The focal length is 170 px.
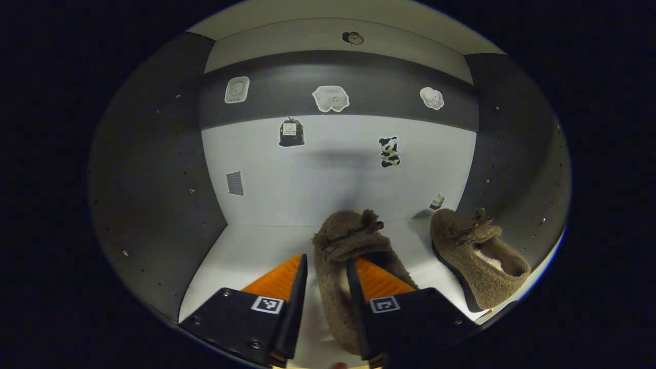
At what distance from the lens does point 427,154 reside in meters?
0.217

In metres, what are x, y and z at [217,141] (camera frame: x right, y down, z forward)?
(-0.173, -0.080, 0.202)

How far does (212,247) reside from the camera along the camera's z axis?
21.4 centimetres

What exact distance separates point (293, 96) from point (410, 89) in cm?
16.2

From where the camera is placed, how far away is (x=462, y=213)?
274 millimetres

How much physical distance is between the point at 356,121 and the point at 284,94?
10.4 cm

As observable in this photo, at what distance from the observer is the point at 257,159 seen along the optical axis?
0.723 ft

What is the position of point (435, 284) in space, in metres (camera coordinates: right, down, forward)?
(0.158, 0.165, 0.163)

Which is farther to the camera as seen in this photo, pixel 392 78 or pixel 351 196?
pixel 351 196

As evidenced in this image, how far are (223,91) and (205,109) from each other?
4.3 centimetres

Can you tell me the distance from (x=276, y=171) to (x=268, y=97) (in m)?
0.122

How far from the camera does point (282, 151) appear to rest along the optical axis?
215mm

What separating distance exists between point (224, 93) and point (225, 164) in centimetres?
12.9

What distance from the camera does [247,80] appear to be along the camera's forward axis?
162 millimetres

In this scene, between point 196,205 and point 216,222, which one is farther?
point 216,222

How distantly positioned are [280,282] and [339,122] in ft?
0.671

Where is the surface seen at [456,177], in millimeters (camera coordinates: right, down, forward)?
(237, -19, 237)

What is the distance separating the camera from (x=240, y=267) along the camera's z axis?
0.197 meters

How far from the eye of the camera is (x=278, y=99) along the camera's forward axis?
180mm

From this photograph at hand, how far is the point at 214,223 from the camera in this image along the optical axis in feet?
0.766

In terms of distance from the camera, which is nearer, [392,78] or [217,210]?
[392,78]
